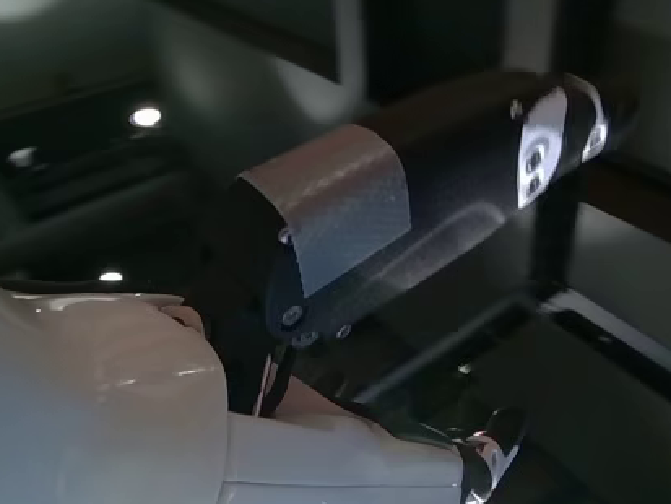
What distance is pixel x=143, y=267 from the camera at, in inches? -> approx. 204.9 in
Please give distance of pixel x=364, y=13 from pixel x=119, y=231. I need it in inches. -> approx. 117.9 in
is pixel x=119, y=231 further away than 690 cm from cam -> no
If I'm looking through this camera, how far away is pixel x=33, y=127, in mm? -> approx. 5042 mm
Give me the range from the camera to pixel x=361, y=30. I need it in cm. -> approx. 313.8 cm
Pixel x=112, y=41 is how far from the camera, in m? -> approx. 5.124 m
